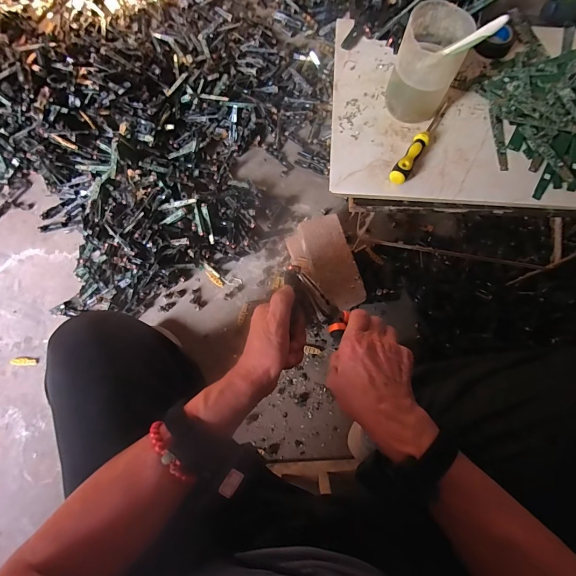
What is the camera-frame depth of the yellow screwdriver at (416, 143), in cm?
42.9
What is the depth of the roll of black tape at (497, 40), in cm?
47.7
